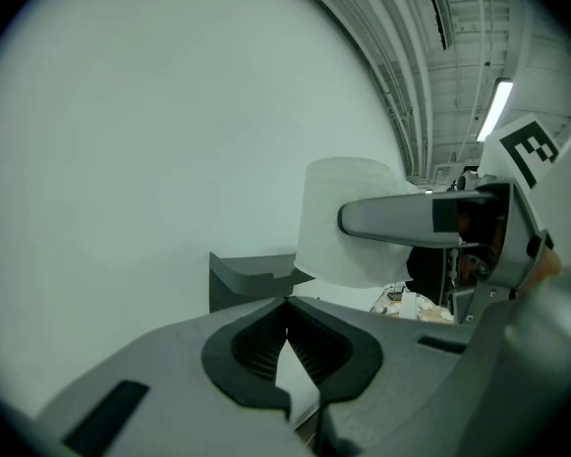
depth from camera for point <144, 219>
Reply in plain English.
Point <144, 219> sits 13.0 centimeters from the camera.

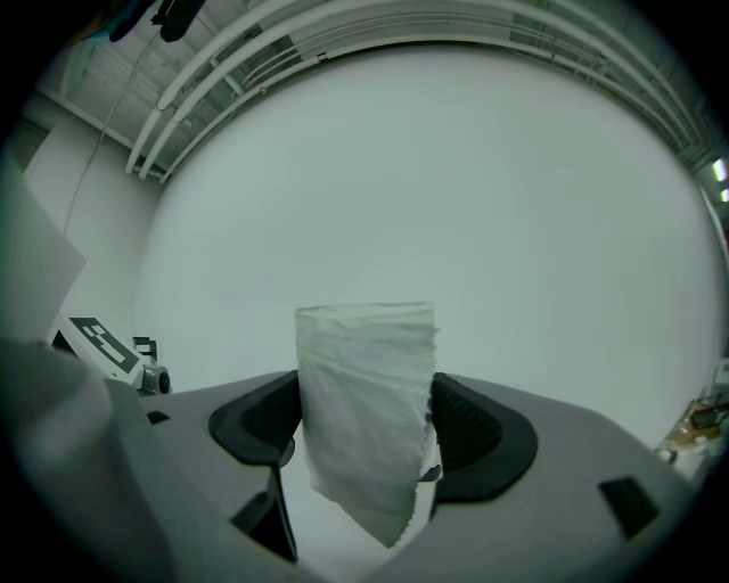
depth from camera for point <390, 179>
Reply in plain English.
Point <390, 179> sits 29.0 centimeters from the camera.

